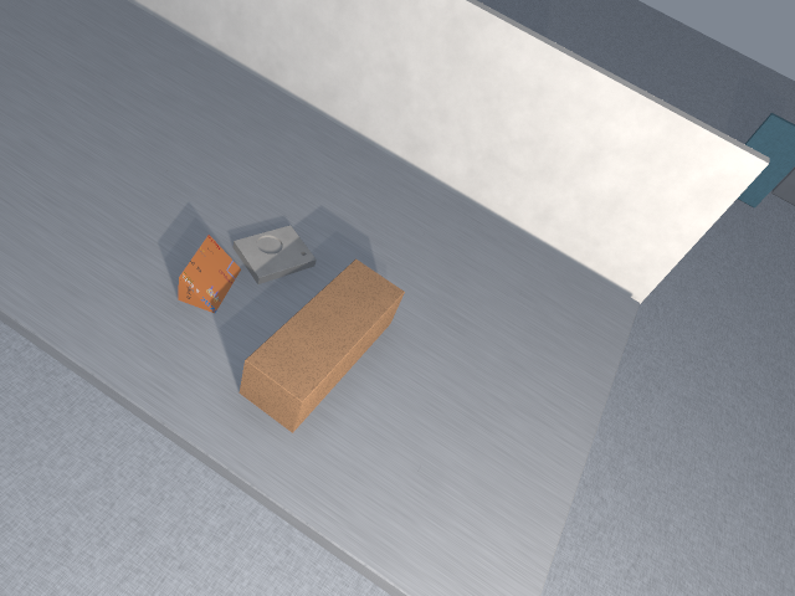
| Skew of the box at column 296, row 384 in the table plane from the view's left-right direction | 58 deg |
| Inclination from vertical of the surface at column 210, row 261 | 48 deg |
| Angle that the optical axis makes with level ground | 47 deg |
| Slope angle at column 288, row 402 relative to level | 90 deg |
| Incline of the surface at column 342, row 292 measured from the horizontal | 0 deg |
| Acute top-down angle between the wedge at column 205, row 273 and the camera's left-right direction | 77 deg |
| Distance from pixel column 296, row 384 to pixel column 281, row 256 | 10 in |
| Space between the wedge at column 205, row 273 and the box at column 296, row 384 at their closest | 4 in |
